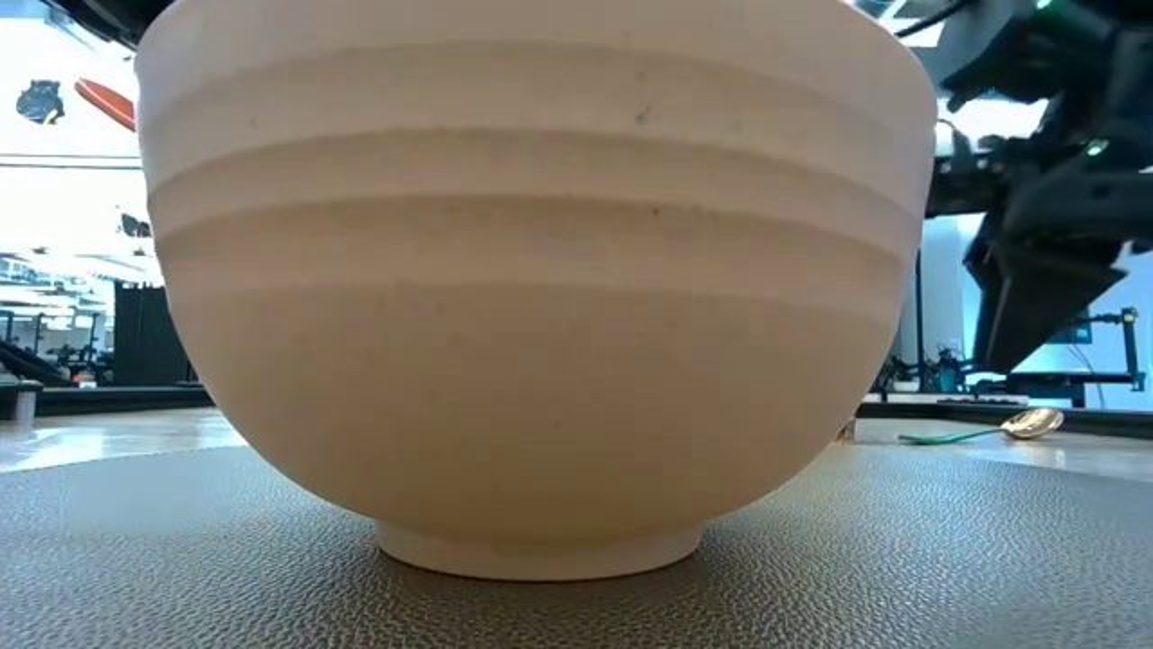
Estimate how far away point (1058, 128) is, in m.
0.34
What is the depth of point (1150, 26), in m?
0.33
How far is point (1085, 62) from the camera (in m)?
0.32
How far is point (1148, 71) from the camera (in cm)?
32.2
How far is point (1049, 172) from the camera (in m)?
0.34
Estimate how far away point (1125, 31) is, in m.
0.33
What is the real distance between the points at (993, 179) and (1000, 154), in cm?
1.5
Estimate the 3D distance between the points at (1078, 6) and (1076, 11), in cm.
0.4
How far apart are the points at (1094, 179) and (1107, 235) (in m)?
0.08
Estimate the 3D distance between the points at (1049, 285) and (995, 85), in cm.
12.0
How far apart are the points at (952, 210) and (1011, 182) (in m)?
0.05
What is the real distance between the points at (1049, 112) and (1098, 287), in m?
0.12
